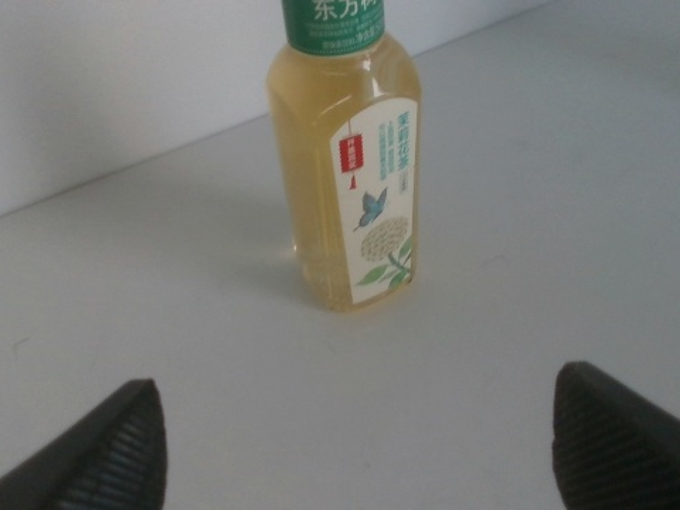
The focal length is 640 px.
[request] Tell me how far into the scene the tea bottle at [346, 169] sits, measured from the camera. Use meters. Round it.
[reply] Approx. 0.28 meters
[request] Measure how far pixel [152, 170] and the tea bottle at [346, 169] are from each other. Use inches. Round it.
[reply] Approx. 9 inches
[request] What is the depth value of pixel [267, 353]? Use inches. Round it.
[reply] Approx. 14 inches
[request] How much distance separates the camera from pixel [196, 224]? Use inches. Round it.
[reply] Approx. 17 inches
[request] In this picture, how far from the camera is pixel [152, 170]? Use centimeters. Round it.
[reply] Approx. 47 centimeters
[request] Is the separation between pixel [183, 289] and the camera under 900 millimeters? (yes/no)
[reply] Yes
